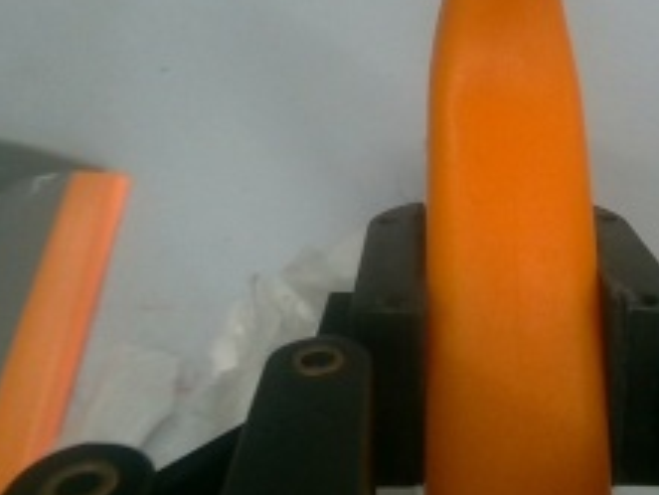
The camera sees the paper scraps near (x=237, y=341) at a depth of 17.7 centimetres.
The camera sees the point at (x=287, y=120) at a depth of 20.4 centimetres.
In this photo, of the point at (x=636, y=19) and the point at (x=216, y=123), the more distant one is the point at (x=216, y=123).
The point at (x=204, y=165) is at a depth of 20.5 centimetres.
